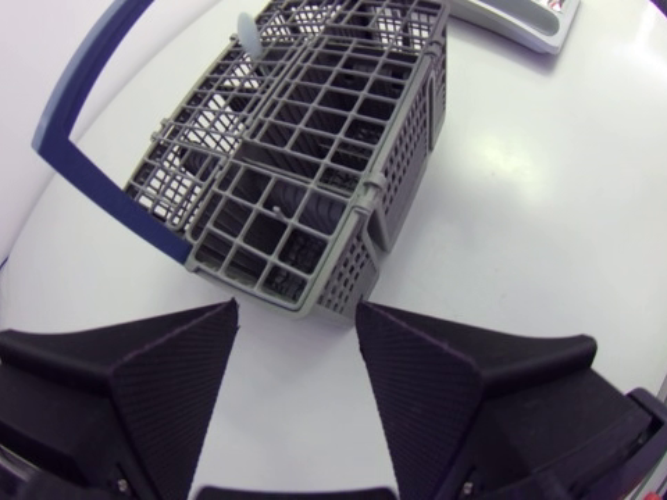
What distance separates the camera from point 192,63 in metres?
0.402

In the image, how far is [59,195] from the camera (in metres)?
0.403

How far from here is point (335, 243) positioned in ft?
0.405

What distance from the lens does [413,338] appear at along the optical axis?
0.070 meters

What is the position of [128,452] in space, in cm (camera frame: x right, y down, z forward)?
(-3.5, 3.8, 3.9)

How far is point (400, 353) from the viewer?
7.6cm

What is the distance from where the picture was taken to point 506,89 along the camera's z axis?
25.6cm

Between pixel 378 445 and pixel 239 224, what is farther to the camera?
pixel 378 445

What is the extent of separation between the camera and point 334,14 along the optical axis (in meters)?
0.166

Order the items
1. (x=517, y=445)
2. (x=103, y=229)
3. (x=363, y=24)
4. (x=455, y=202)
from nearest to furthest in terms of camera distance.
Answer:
(x=517, y=445) < (x=363, y=24) < (x=455, y=202) < (x=103, y=229)

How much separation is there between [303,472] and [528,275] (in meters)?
0.225

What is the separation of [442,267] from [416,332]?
0.555ft

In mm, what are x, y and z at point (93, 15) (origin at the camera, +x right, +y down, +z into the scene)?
(-412, -412, 313)

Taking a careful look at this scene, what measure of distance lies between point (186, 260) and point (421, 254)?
0.167 metres

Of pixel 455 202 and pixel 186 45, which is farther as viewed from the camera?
pixel 186 45

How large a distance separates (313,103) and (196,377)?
13.1 cm

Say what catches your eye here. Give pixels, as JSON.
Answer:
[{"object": "basket", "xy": [309, 153]}]

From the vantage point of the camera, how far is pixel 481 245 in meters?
0.223
